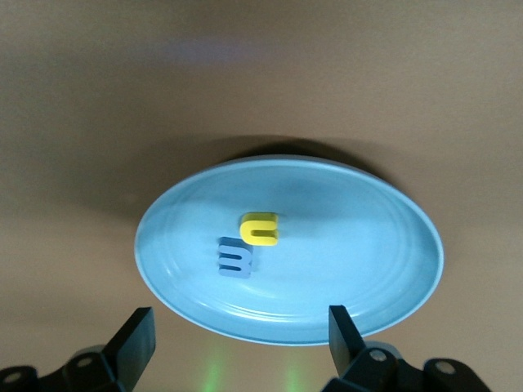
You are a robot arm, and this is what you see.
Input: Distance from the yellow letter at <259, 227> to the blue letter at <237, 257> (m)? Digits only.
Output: 0.038
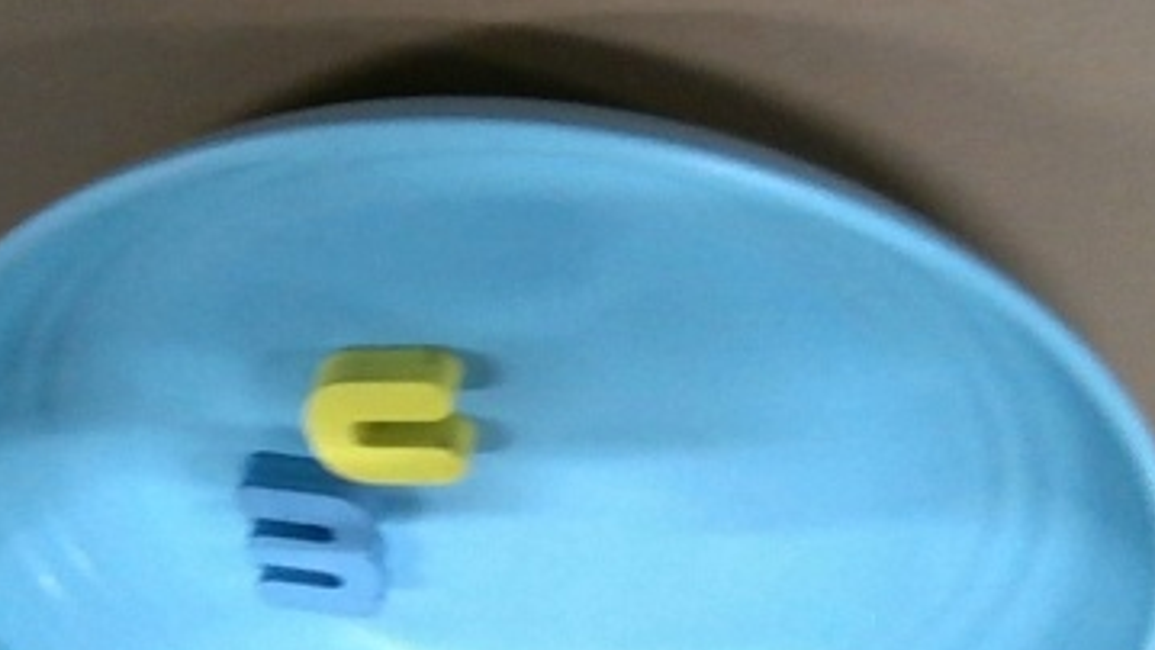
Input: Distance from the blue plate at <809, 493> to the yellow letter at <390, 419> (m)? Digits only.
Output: 0.067
